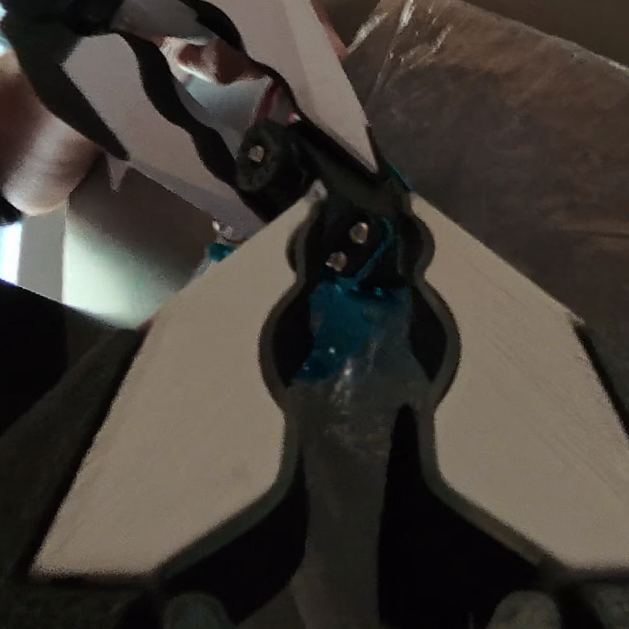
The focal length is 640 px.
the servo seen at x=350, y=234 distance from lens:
165 mm
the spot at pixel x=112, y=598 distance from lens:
65 mm
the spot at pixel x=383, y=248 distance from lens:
168 mm
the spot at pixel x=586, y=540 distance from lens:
65 mm
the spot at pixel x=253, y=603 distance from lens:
79 mm
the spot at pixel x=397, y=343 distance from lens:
195 mm
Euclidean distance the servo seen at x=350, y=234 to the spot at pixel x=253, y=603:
104 mm
